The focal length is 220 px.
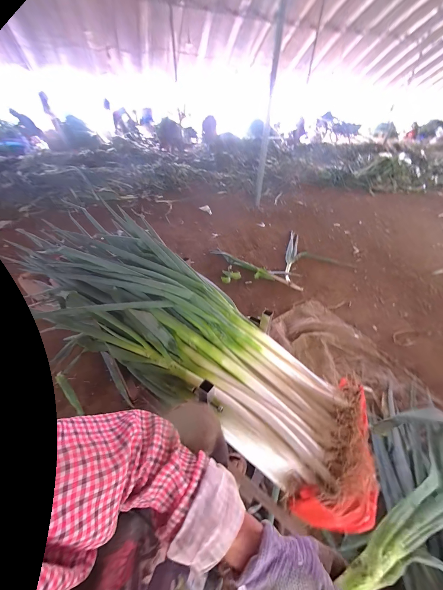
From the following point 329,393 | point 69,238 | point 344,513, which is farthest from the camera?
point 69,238

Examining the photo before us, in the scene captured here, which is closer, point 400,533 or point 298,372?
point 400,533

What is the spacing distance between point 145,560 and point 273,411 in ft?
1.03

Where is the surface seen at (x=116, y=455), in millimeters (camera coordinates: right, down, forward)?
(-127, 195, 263)

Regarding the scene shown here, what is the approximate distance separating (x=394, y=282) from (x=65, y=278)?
189.8cm

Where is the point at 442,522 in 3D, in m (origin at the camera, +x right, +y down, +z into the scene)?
(0.315, 0.324, 0.310)

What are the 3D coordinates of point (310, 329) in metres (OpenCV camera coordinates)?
(0.466, 0.183, 1.142)

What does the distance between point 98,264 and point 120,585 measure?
597mm

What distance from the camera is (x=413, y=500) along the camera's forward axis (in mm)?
309

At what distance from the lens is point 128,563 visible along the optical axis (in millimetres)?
291

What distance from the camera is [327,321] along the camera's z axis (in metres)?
1.19

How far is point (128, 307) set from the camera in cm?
52.7

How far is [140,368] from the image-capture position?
0.52 m

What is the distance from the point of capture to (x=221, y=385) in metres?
0.51

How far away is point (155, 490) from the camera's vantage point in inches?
11.17

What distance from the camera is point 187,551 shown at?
0.25m

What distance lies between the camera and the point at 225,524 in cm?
26.5

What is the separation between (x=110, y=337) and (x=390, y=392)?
106.6 cm

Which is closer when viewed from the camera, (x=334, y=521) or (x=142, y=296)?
(x=334, y=521)

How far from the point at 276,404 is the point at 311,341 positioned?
645 millimetres

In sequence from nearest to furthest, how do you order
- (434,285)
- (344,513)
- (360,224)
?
1. (344,513)
2. (434,285)
3. (360,224)

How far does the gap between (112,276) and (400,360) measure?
1278 millimetres

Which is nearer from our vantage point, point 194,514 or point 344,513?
point 194,514
